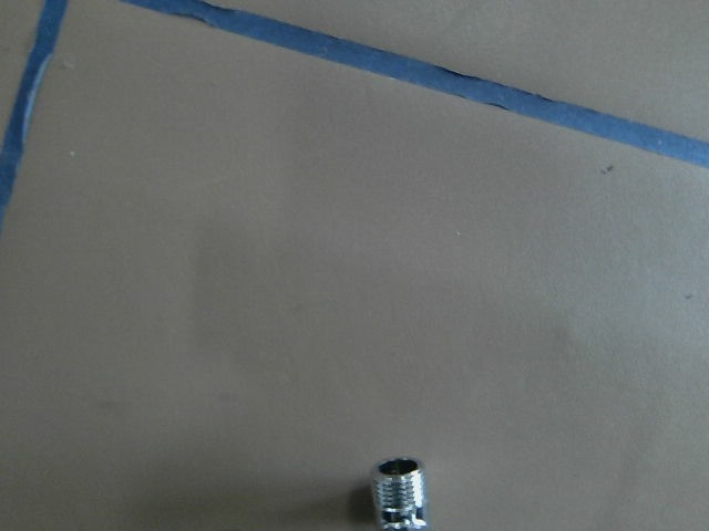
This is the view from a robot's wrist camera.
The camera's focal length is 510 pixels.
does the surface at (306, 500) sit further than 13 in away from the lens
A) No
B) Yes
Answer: A
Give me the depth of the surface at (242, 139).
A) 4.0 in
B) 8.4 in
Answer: B
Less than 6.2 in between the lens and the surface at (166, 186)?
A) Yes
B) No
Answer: B
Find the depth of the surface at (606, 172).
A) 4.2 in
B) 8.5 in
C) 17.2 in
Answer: B
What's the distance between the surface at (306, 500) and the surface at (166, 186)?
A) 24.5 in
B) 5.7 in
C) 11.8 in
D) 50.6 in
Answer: B
